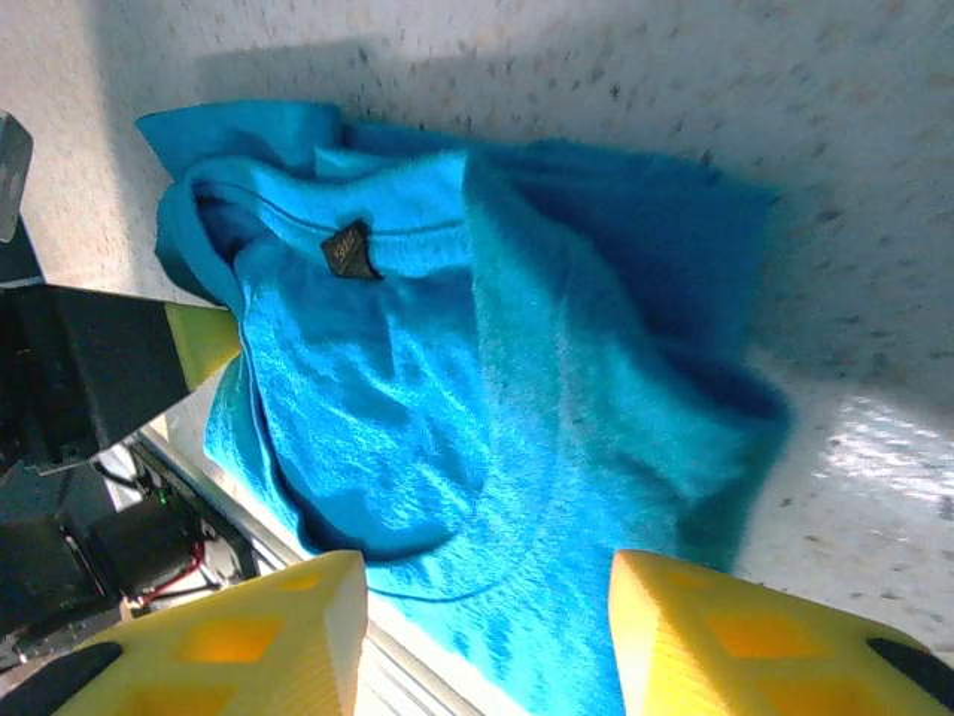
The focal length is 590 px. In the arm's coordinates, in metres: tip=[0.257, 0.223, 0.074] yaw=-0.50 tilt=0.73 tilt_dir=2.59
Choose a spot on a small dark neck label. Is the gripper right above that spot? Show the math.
Small dark neck label: pixel (354, 251)
Spot straight below the gripper: (602, 484)
Gap right in the picture ≈ -0.076 m
Gap up in the picture ≈ 0.036 m
Picture right, in the arm's axes = (cos(yaw), sin(yaw)) = (cos(-0.50), sin(-0.50)) = (0.878, -0.479)
Picture up, in the arm's axes = (-sin(yaw), cos(yaw)) = (0.479, 0.878)
Move = gap right * picture right + gap up * picture up = -0.076 * (0.878, -0.479) + 0.036 * (0.479, 0.878) = (-0.049, 0.068) m
New position = tip + move = (0.257, 0.223) + (-0.049, 0.068) = (0.208, 0.291) m
Distance to move = sqrt((-0.049)^2 + 0.068^2) = 0.084 m
Lined up (within 0.02 m)? 0.084 >= 0.02, so no
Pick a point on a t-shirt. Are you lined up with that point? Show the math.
T-shirt: pixel (447, 388)
Spot straight below the gripper: (602, 484)
Gap right in the picture ≈ -0.045 m
Gap up in the picture ≈ 0.006 m
Picture right, in the arm's axes = (cos(yaw), sin(yaw)) = (cos(-0.50), sin(-0.50)) = (0.878, -0.479)
Picture up, in the arm's axes = (-sin(yaw), cos(yaw)) = (0.479, 0.878)
Move = gap right * picture right + gap up * picture up = -0.045 * (0.878, -0.479) + 0.006 * (0.479, 0.878) = (-0.037, 0.027) m
New position = tip + move = (0.257, 0.223) + (-0.037, 0.027) = (0.220, 0.250) m
Distance to move = sqrt((-0.037)^2 + 0.027^2) = 0.046 m
Lined up (within 0.02 m)? 0.046 >= 0.02, so no
